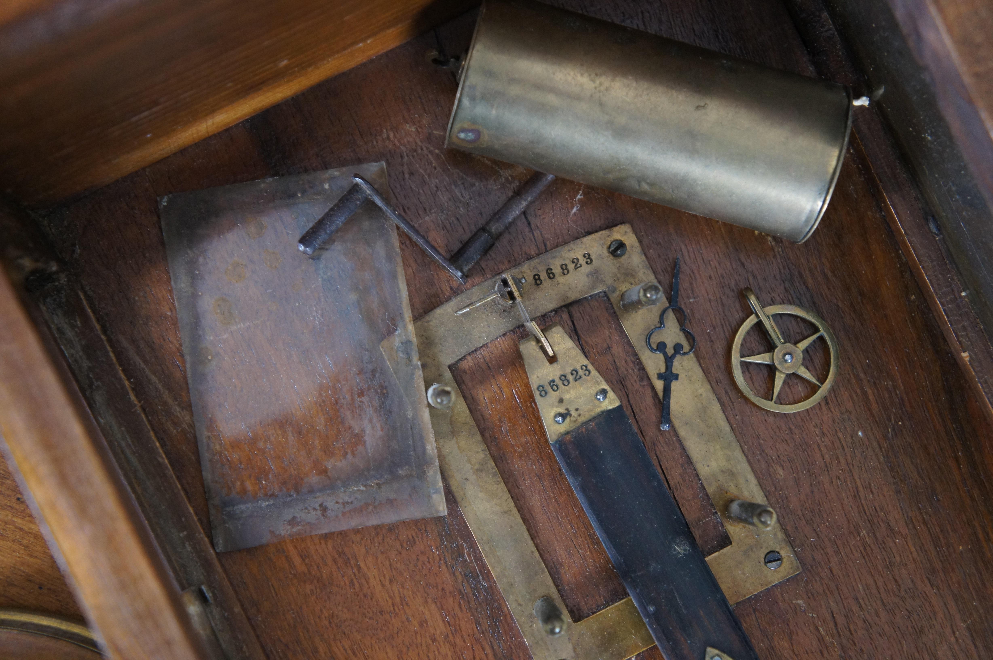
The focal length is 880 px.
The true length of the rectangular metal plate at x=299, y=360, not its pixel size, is 11.1 cm.
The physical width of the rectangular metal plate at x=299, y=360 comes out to 7.1 cm.
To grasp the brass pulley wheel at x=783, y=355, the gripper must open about 3.5 cm.
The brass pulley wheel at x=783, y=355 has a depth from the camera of 28.4 cm.
